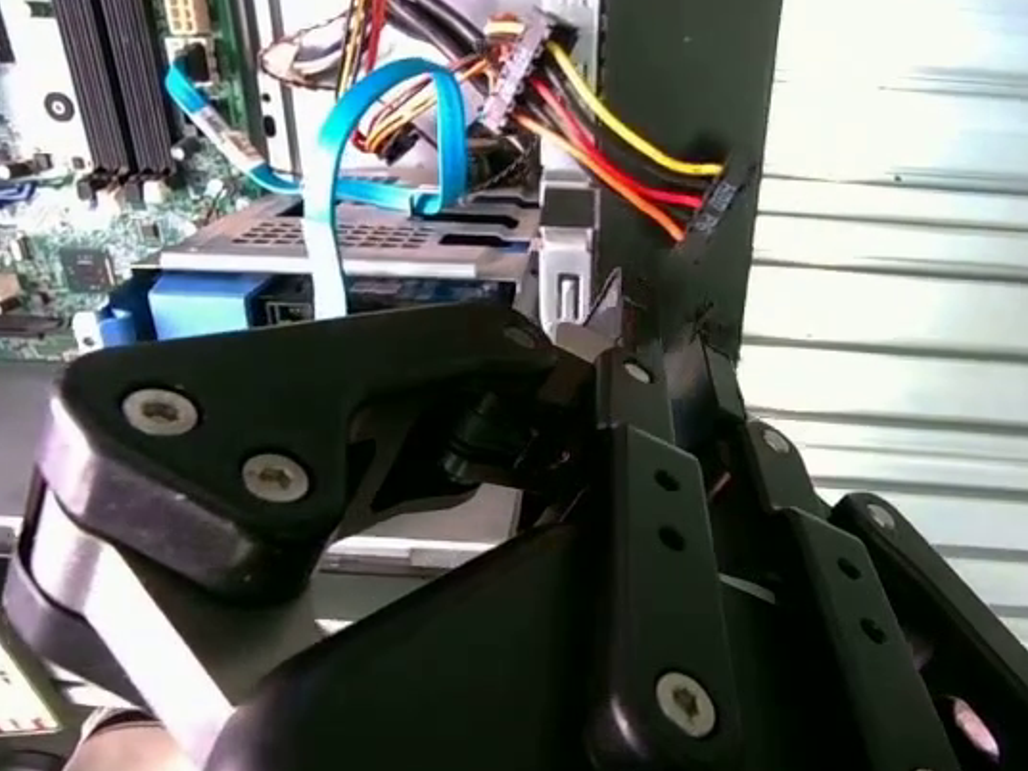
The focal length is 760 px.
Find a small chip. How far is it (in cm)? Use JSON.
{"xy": [85, 265], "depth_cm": 35.0}
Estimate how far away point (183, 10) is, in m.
0.289
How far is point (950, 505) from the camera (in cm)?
40.9
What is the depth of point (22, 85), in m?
0.316
